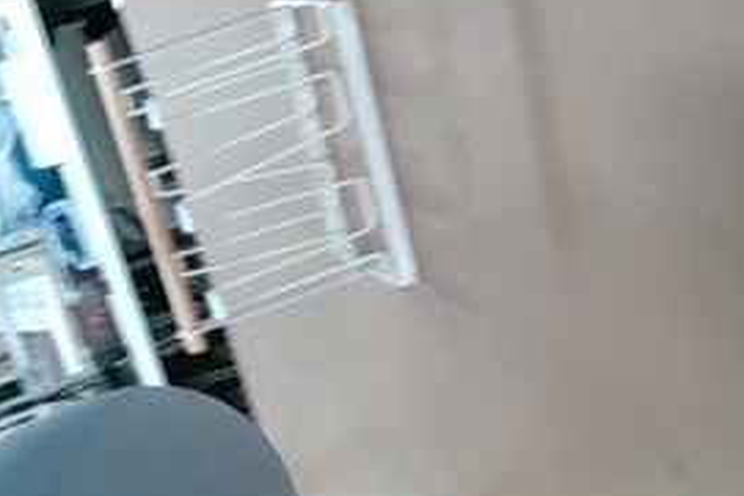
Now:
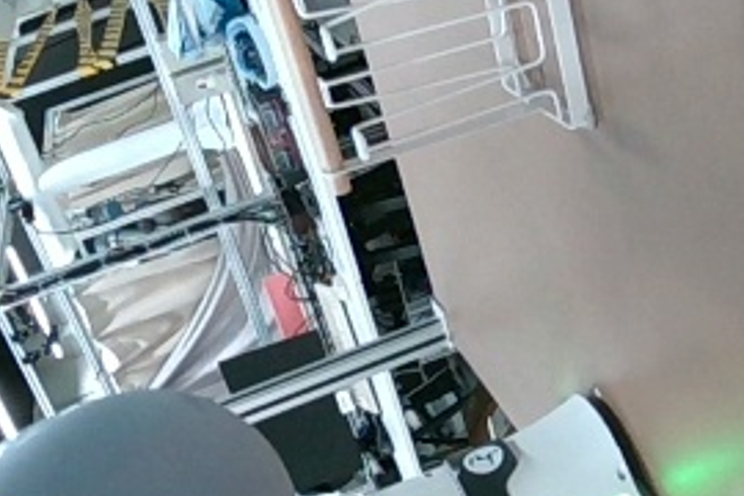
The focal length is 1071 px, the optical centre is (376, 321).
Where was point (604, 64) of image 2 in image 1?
[426, 229]
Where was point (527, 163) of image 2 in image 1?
[359, 321]
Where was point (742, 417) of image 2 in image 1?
out of view
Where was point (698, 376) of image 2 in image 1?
out of view
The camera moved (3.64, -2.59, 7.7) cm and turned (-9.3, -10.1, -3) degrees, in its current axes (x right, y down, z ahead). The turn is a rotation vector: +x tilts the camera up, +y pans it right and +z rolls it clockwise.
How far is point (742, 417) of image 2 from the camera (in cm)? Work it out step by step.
Same point in image 1: out of view, so can't triangulate
Depth by eye ≈ 68.3 cm
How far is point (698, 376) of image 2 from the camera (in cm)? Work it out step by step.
Same point in image 1: out of view, so can't triangulate
Depth by eye ≈ 73.2 cm
